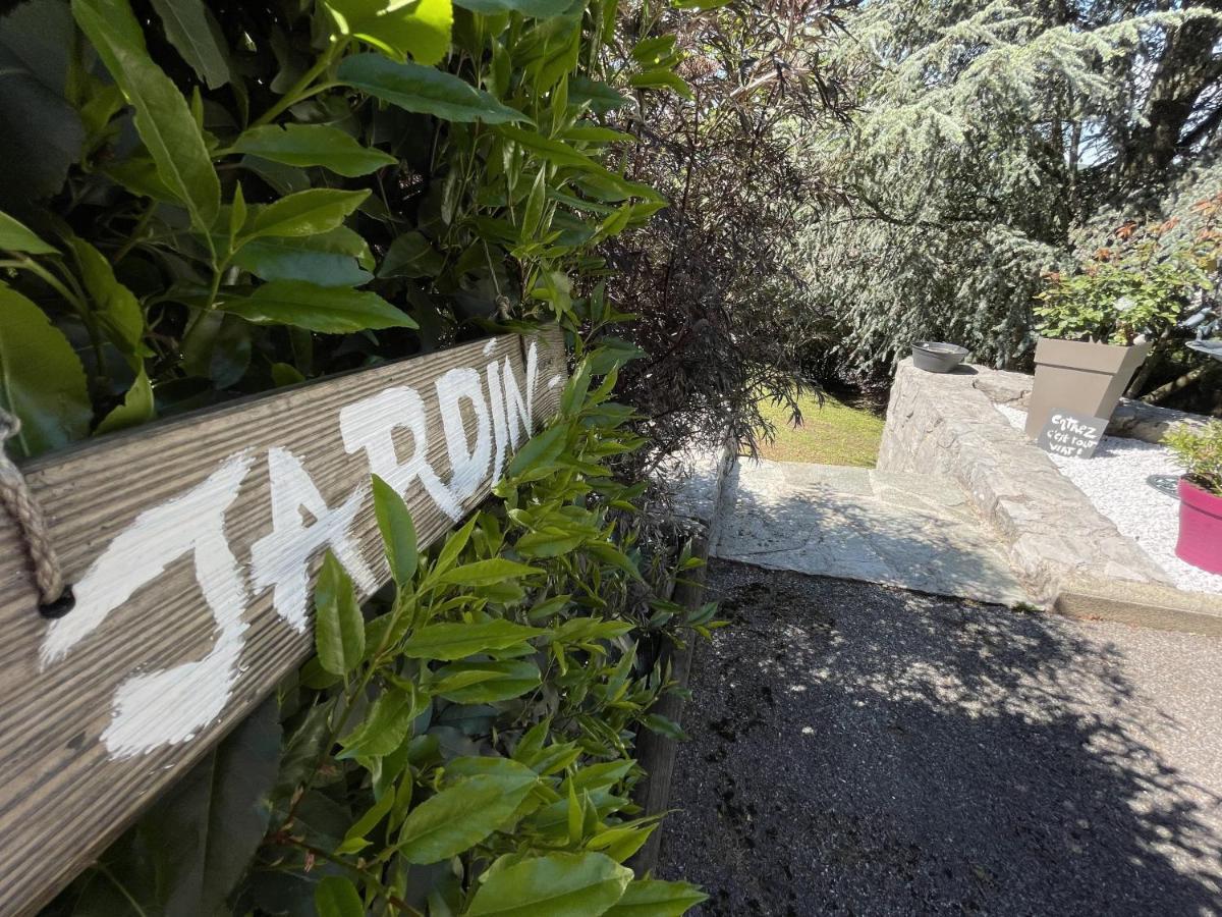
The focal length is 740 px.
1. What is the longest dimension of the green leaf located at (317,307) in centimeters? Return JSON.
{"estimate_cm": 9.9}
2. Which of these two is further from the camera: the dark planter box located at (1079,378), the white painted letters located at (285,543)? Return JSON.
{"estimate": "dark planter box"}
